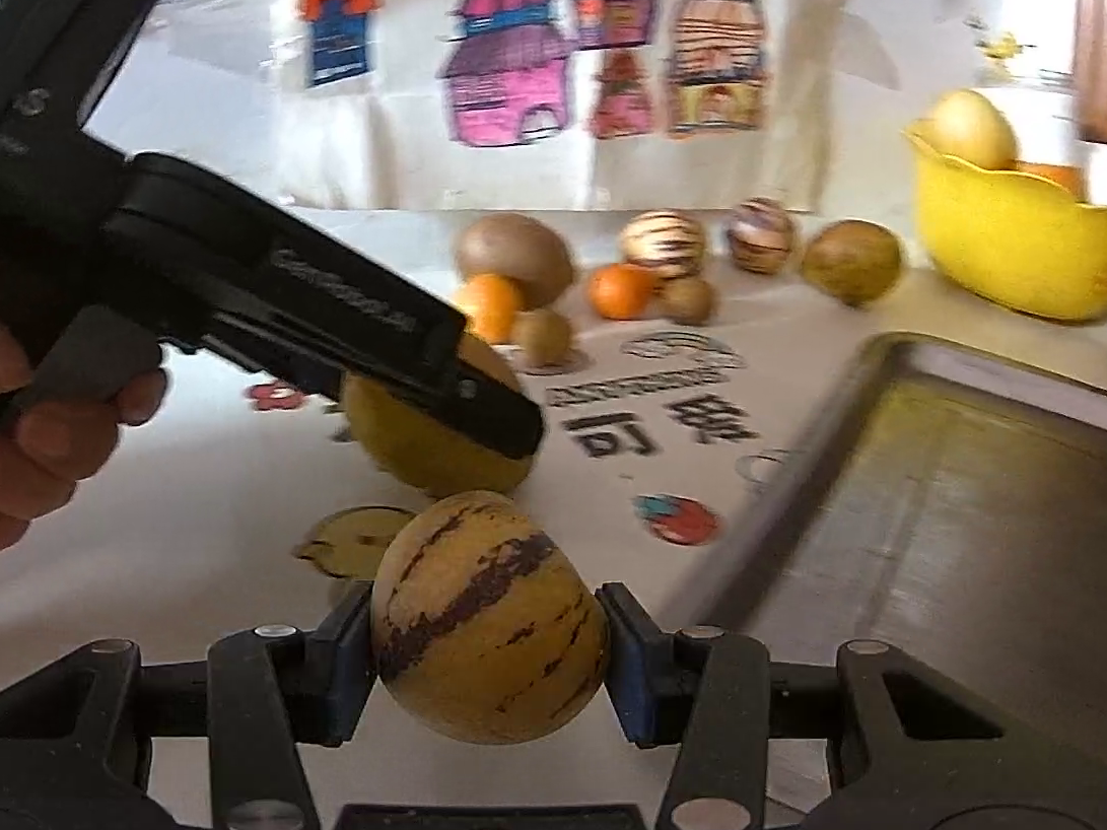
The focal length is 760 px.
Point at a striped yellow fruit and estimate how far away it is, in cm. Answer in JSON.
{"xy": [664, 243], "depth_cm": 40.6}
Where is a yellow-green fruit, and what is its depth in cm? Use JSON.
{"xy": [489, 632], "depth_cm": 10.8}
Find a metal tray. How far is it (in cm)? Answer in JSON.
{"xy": [1036, 532], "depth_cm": 23.7}
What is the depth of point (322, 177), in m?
0.40
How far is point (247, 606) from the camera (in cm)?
21.9
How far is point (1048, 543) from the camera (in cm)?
23.1
